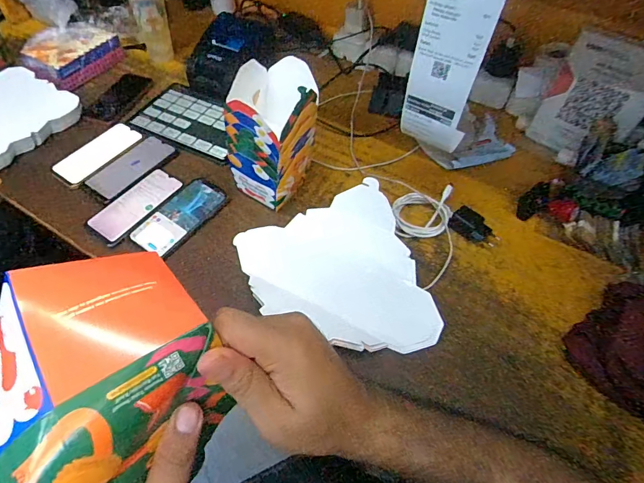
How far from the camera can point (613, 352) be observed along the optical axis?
20.74 inches

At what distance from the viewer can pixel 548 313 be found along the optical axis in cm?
57.8

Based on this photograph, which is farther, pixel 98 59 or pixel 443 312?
pixel 98 59

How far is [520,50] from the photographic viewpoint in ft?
2.523

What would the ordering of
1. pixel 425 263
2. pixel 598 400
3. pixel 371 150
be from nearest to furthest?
pixel 598 400
pixel 425 263
pixel 371 150

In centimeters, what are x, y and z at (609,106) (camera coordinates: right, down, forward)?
(46.2, -21.8, 67.9)

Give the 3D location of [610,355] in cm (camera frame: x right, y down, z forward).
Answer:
(36.3, 14.4, 52.9)

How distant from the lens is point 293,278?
23.15 inches

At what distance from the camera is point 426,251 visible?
63.8 centimetres

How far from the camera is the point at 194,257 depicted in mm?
595

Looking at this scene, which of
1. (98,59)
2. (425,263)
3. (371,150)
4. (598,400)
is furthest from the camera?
(98,59)

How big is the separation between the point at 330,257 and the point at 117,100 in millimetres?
617

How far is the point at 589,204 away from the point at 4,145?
1.027 metres

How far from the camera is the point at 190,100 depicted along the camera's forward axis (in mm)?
820

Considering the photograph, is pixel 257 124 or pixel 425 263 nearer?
pixel 257 124

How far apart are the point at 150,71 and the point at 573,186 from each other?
35.03 inches

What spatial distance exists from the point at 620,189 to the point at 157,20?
2.994ft

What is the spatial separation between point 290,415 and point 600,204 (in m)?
0.649

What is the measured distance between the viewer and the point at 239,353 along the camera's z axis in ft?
0.760

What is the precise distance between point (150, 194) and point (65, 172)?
0.180 meters

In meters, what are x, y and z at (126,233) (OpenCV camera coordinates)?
(-0.313, -0.012, 0.610)

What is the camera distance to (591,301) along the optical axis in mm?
592

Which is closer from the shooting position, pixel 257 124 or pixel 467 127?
pixel 257 124
